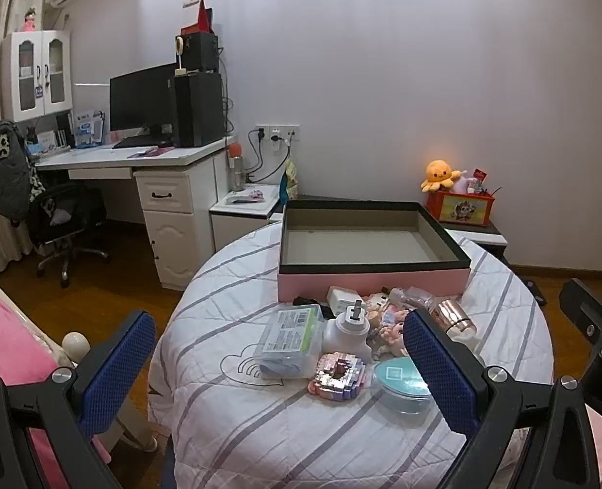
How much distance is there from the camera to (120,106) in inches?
56.87

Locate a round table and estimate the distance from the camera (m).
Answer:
(333, 449), 0.217 m

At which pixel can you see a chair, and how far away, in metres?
[60, 221], 1.317 metres

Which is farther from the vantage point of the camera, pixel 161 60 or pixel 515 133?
pixel 161 60

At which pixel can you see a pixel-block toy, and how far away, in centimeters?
(337, 376), 27.2 centimeters

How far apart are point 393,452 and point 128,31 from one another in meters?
2.292

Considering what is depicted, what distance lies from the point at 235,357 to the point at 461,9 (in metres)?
1.771

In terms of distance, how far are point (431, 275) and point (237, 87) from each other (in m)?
1.490

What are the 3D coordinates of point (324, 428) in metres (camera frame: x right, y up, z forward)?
(0.024, -0.169, 0.236)

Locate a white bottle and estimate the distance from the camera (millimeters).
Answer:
[349, 330], 303 millimeters

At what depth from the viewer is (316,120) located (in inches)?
58.15

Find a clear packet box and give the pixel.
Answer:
(291,337)

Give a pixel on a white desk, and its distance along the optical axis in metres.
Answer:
(147, 177), 1.200 metres

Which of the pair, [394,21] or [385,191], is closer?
[394,21]

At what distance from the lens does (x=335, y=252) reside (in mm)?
518

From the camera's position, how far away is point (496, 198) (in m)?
1.460

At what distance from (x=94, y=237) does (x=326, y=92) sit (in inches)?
75.92

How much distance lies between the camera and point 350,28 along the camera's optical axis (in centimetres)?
120.7

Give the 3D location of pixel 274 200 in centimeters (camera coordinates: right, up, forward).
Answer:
(-13.1, 22.3, 149.2)

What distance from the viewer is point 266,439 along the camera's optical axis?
227mm

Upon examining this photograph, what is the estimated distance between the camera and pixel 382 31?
1187 millimetres

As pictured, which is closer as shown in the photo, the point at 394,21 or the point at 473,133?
the point at 394,21

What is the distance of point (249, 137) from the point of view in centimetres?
157.4
